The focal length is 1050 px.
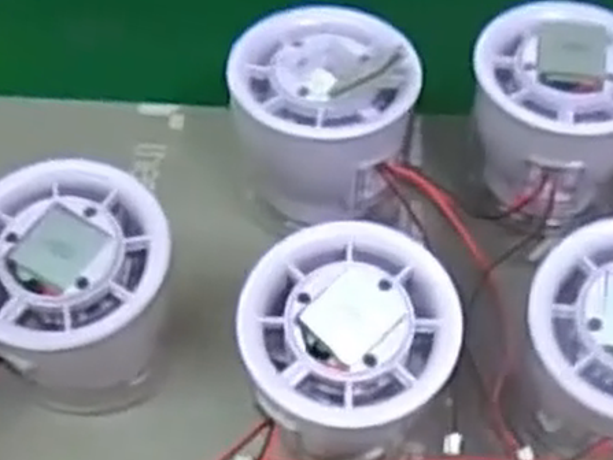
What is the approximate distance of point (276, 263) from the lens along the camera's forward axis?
281mm

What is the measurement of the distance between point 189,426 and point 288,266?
7.6 cm

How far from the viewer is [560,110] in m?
0.31

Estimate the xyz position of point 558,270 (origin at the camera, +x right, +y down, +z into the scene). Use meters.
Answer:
(0.068, 0.011, 0.280)

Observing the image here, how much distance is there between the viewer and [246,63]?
1.061ft

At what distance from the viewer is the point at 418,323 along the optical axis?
10.82 inches

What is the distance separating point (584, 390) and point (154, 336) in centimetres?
13.7

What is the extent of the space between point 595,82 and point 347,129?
7.7 cm

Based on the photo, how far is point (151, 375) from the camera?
331 millimetres

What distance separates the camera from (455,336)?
271mm

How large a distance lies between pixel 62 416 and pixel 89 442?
1.2cm

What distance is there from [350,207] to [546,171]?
6.2cm

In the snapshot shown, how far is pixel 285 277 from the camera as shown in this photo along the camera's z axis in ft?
0.92

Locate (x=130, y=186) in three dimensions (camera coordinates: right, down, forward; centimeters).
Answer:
(-4.9, -1.2, 29.7)

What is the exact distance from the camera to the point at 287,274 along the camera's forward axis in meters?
0.28

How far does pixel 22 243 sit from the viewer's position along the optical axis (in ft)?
0.94

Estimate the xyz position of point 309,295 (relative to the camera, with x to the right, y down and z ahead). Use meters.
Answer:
(0.001, 0.017, 0.276)
